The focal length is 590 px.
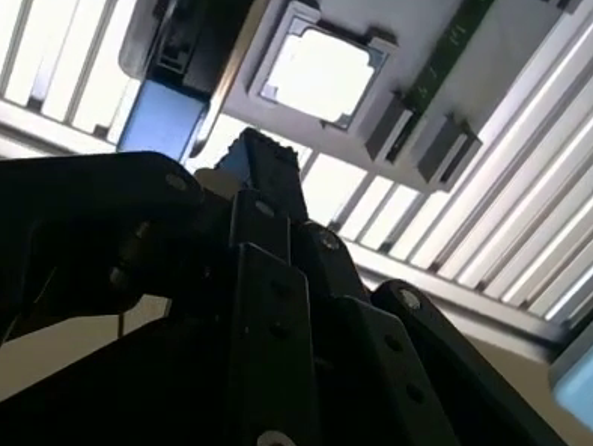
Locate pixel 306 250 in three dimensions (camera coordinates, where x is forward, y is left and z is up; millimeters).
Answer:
(119, -2, -5)

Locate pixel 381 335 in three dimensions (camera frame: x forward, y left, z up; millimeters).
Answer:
(94, -13, -17)

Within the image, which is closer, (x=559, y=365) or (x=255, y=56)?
(x=255, y=56)

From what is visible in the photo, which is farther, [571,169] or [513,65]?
[571,169]

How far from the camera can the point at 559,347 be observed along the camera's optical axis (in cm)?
47.1

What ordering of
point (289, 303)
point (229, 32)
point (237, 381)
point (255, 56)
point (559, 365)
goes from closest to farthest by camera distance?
1. point (237, 381)
2. point (289, 303)
3. point (229, 32)
4. point (255, 56)
5. point (559, 365)

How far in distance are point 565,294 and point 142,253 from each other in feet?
1.34

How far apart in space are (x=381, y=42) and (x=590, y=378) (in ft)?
0.92

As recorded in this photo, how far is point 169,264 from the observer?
10.4cm

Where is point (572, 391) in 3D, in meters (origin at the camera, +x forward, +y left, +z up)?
(0.437, -0.191, -0.117)

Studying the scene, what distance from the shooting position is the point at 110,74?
32.0 centimetres

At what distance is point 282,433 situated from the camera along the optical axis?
6.7cm

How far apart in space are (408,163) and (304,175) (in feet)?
0.20

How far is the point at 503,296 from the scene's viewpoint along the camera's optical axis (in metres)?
0.44

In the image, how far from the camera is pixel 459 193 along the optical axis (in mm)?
386

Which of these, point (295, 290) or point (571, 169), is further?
point (571, 169)

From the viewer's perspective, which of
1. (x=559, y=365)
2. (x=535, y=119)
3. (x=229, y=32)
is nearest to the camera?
(x=229, y=32)

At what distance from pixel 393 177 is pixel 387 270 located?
76 mm

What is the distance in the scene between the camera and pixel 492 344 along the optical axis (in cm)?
46.2

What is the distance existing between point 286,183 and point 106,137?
0.757ft

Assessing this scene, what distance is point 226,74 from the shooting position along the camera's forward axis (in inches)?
6.75

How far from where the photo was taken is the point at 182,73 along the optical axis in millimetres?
168
